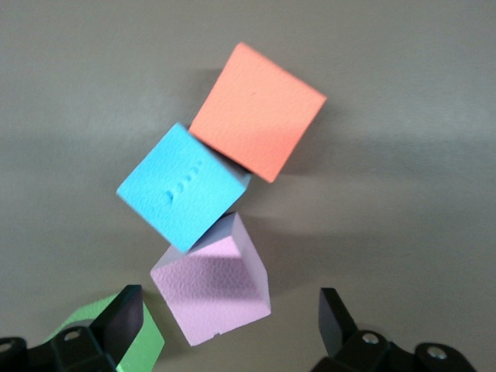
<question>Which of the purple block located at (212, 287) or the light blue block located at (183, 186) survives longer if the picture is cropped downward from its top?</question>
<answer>the purple block</answer>
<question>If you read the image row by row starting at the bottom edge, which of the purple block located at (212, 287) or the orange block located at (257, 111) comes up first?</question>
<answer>the purple block</answer>
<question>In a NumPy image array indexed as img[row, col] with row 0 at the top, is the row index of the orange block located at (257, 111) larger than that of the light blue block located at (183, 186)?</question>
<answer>no</answer>
